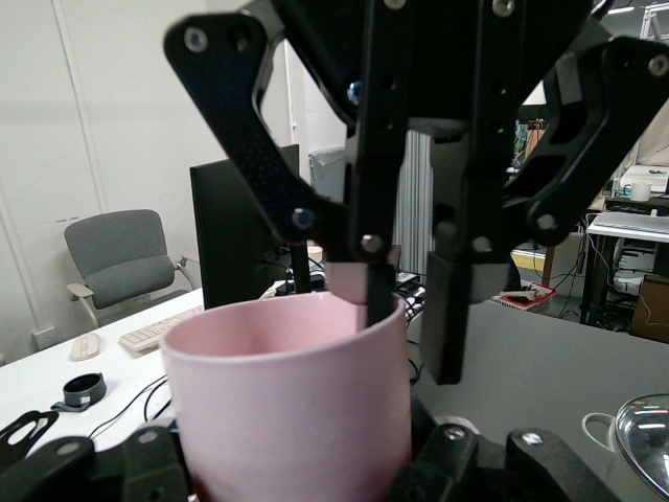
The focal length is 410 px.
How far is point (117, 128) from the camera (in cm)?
210.6
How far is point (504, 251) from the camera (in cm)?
11.5
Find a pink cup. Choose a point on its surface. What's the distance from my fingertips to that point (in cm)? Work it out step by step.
Where the fingertips would meet: at (312, 408), depth ~ 16.4 cm
Pink cup: at (291, 396), depth ~ 9.6 cm
Forward = object depth - fingertip depth = 9.6 - 16.4 = -6.8 cm
Right of the fingertips ~ -0.1 cm
Down from the fingertips ~ -2.8 cm
Straight-line distance = sqrt(forward**2 + right**2 + down**2) = sqrt((-6.8)**2 + (-0.1)**2 + (-2.8)**2) = 7.4 cm
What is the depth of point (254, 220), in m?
0.878
